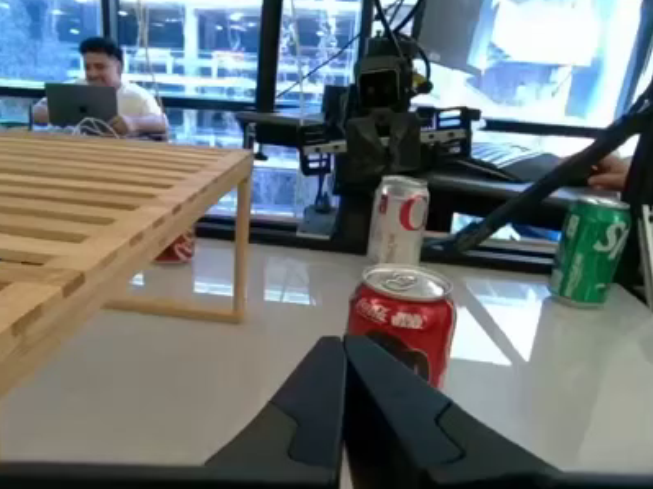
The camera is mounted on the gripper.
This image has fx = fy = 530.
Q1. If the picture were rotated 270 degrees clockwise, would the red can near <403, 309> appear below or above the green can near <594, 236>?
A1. below

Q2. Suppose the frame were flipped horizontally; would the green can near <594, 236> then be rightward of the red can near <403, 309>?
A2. no

